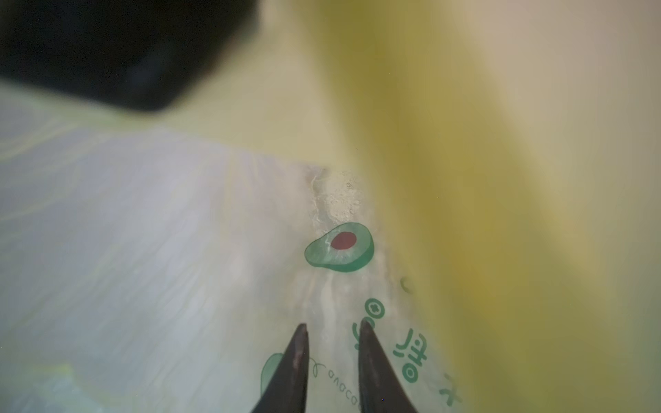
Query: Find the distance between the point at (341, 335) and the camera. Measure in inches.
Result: 7.1 in
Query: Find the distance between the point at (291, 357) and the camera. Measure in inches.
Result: 2.9 in
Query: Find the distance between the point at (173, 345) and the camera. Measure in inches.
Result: 6.5 in
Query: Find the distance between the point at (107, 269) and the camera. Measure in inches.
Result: 7.1 in
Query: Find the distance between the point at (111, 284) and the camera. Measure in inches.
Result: 6.9 in
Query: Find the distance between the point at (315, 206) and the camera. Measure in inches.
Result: 9.0 in
